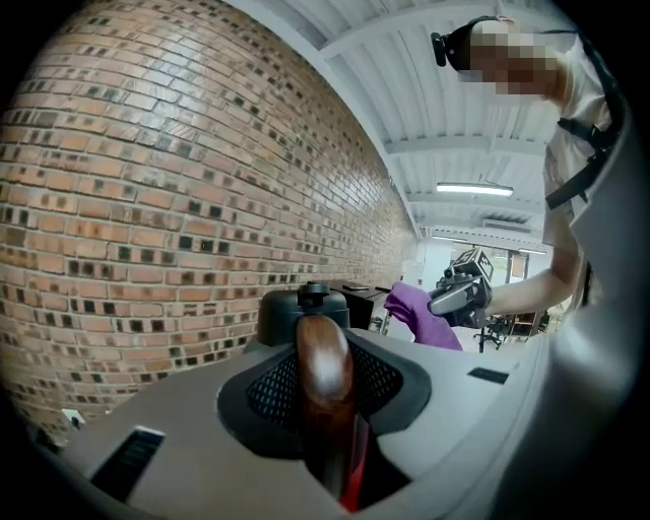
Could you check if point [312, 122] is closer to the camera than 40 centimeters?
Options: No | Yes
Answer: No
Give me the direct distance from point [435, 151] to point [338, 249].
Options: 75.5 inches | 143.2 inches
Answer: 75.5 inches
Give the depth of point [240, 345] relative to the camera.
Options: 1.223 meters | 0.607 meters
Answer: 0.607 meters
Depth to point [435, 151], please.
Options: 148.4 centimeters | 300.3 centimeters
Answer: 148.4 centimeters
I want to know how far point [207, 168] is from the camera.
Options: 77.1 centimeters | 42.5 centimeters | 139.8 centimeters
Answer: 42.5 centimeters
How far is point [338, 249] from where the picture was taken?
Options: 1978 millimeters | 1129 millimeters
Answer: 1129 millimeters
